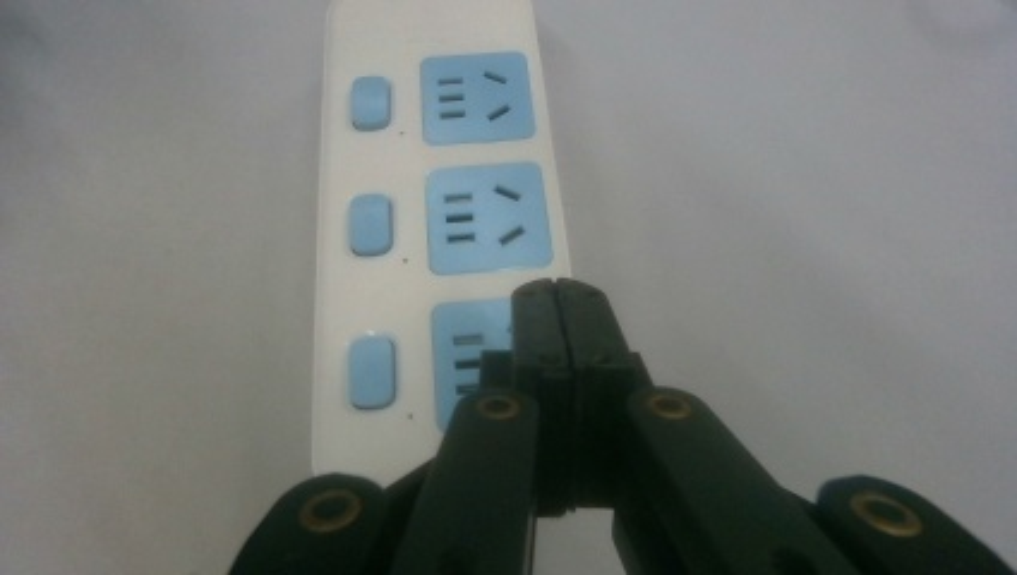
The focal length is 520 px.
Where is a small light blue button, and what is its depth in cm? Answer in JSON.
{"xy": [372, 350], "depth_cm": 13.5}
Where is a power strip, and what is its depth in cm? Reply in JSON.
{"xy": [442, 221], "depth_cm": 15.0}
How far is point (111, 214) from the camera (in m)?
0.180
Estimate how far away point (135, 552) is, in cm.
14.6
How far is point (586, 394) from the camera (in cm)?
7.8
